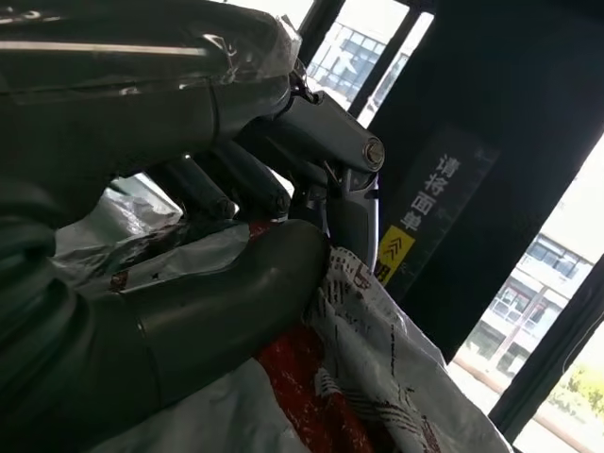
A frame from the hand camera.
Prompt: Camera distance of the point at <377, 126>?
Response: 0.342 m

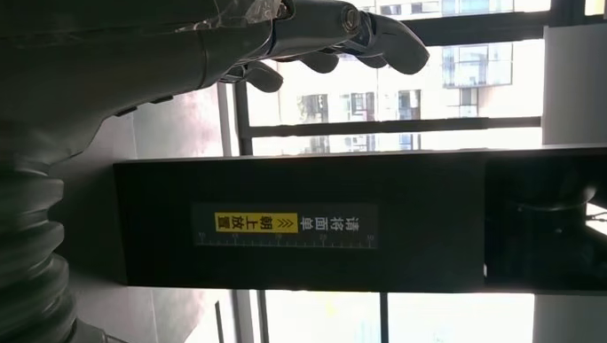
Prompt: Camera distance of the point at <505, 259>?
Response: 0.403 m

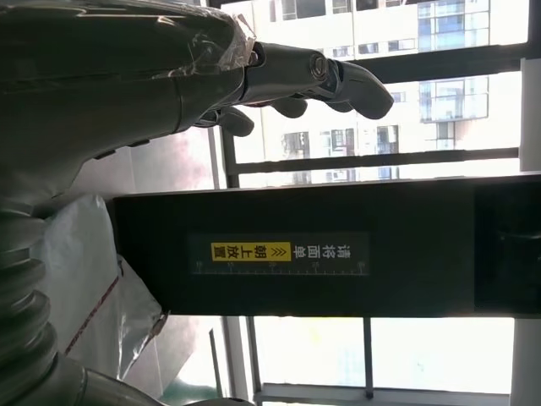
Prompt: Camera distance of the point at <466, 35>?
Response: 2.333 m

